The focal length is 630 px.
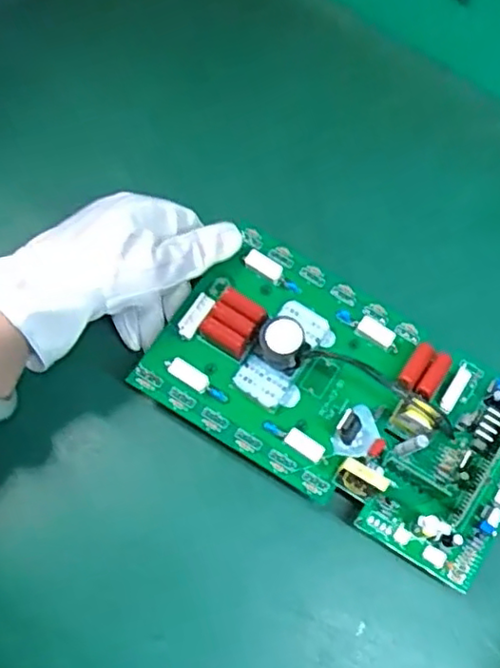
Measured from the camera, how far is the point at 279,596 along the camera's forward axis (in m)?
0.35

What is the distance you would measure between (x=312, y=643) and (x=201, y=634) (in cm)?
6.4

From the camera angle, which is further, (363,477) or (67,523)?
(67,523)

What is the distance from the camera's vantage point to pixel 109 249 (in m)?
0.35

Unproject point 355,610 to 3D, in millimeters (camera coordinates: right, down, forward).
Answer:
(62, 163, 349)

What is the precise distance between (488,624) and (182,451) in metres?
0.21

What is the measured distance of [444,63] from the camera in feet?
1.64

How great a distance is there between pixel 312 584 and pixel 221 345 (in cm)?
15.0

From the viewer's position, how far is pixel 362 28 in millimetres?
503

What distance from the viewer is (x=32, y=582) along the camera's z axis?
361 millimetres

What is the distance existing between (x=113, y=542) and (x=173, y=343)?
12.3cm

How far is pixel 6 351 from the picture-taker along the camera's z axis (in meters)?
0.36

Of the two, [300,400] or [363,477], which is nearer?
[363,477]

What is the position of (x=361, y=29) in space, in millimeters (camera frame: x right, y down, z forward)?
(85, -220, 502)

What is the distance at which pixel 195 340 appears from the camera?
0.38 meters

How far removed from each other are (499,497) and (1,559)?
0.959 feet

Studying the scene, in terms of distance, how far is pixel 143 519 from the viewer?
1.228ft

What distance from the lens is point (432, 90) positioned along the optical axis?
490 millimetres

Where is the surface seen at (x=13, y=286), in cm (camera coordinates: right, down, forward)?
(-11.6, -2.0, 33.5)

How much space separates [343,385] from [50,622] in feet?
0.70
